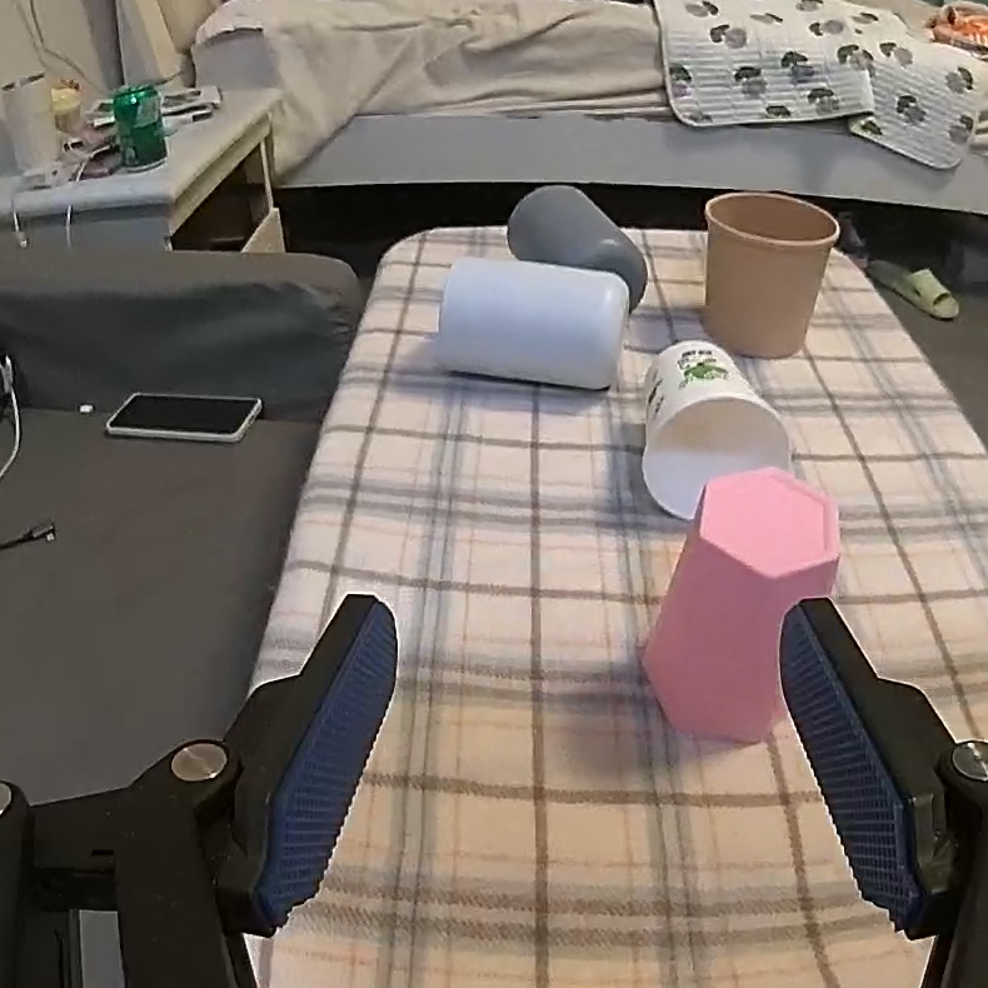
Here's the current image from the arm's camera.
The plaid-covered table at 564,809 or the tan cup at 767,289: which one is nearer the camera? the plaid-covered table
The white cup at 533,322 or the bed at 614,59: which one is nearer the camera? the white cup
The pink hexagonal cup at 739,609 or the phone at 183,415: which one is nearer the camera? the pink hexagonal cup
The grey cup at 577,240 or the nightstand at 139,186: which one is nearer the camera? the grey cup
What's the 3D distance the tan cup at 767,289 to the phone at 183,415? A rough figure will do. approx. 59 cm
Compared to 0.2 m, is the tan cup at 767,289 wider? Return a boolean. false
